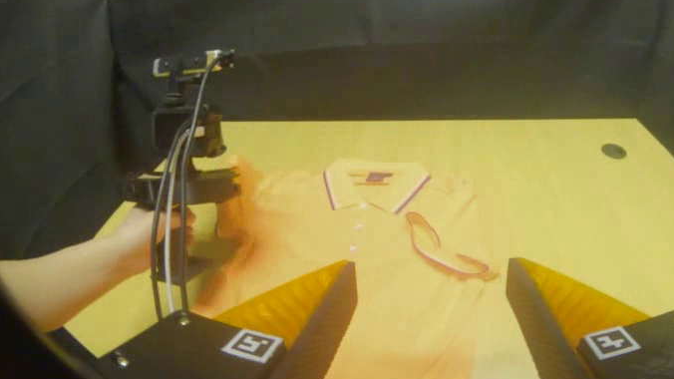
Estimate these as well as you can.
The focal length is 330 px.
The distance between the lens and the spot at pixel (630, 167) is thirty-eight centimetres.
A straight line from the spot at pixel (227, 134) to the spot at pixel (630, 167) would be eighty-six centimetres long.
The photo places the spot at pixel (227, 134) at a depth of seventy-three centimetres.
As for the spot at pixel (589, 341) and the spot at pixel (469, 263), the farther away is the spot at pixel (469, 263).
